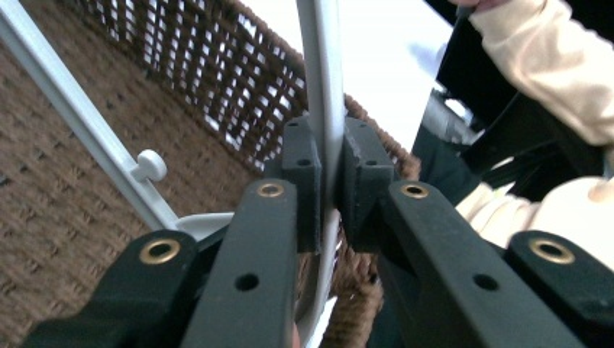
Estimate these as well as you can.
Prompt: If I'm looking through this camera, how far away is the surface at (x=161, y=96)? Roughly is fine.
Response: ~26 centimeters

Prompt: Point to the knob, then give the depth in centimetres. Not visible? Then just say skip.
Response: (x=149, y=166), 14 centimeters

Prompt: What's the z-distance of the white bar at pixel (x=323, y=65) from the camera? Roughly is fine. Not visible? Then just say skip.
Response: ~9 centimeters

Prompt: Distance from camera to the surface at (x=390, y=119): does it exceed 75 centimeters? Answer yes or no.
Response: no

